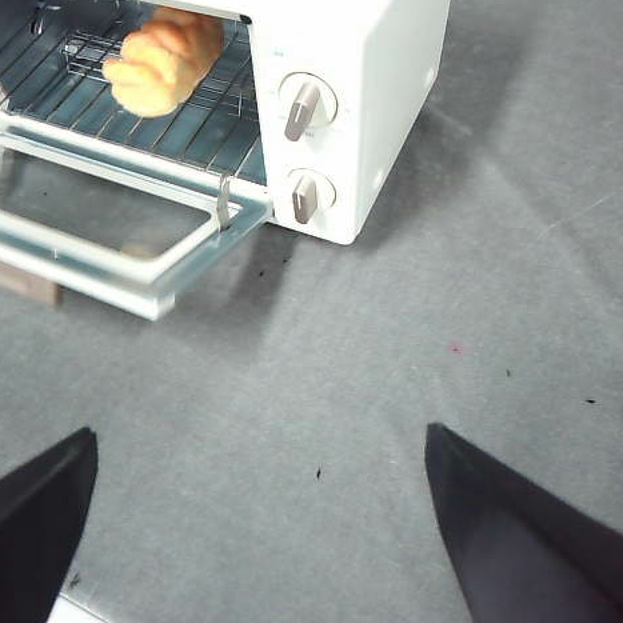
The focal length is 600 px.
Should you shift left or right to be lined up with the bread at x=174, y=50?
Left
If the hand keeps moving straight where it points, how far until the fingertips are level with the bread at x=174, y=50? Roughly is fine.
34 centimeters
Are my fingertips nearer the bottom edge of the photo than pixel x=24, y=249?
Yes
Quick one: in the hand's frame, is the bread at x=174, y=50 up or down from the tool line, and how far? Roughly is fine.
Up by 8 centimeters
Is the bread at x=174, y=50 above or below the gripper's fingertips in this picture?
Above
